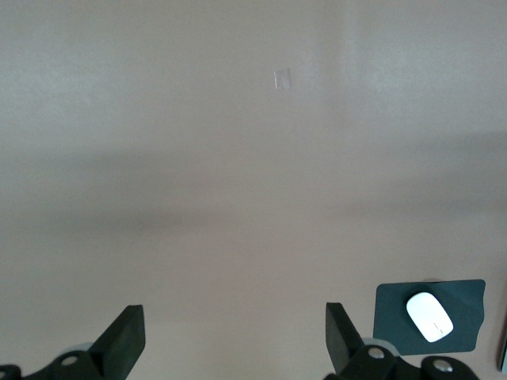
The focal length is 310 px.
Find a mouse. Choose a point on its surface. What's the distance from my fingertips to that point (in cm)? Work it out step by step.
Where the fingertips would meet: pixel (236, 309), depth ≈ 16.4 cm
Mouse: pixel (429, 316), depth ≈ 55.5 cm
Ahead = object depth - fingertip depth = 55.5 - 16.4 = 39.1 cm
Right of the fingertips ≈ 32.7 cm
Down from the fingertips ≈ 16.2 cm
Distance = √(ahead² + right² + down²) = √(39.1² + 32.7² + 16.2²) = 53.5 cm
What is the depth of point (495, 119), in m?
0.487
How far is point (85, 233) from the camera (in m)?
0.510
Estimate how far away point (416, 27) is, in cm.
44.8
